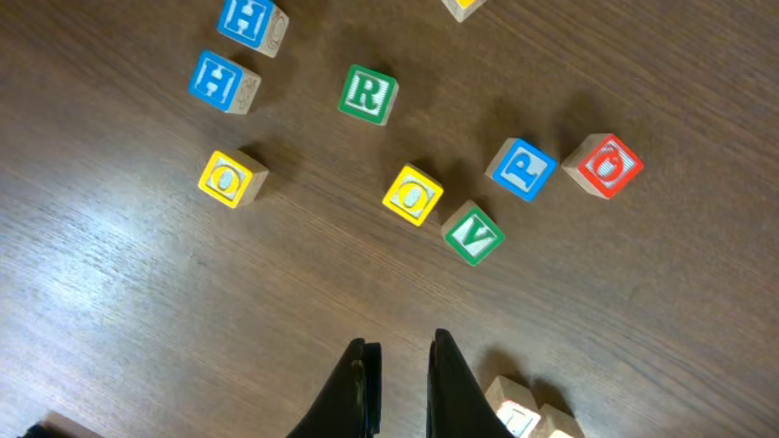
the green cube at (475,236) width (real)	3 cm.
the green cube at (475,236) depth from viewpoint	26 cm.
